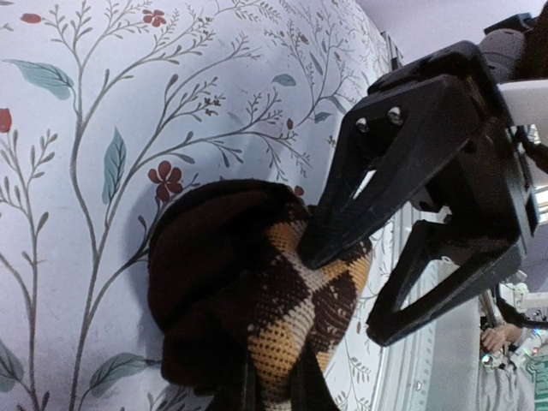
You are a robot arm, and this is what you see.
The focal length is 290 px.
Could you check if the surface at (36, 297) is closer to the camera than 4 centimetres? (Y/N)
N
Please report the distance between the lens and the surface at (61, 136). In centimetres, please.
8.1
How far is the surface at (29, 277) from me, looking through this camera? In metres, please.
0.065
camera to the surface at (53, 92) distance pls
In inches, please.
3.2
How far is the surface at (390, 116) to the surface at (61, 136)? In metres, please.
0.120
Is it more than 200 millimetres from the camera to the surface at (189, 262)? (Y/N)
N
